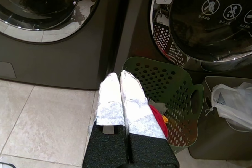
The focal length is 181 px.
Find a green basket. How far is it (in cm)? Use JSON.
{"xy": [170, 81], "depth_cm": 84.1}
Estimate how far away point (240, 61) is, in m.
0.73
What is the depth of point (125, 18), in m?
0.70
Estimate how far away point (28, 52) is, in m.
0.83
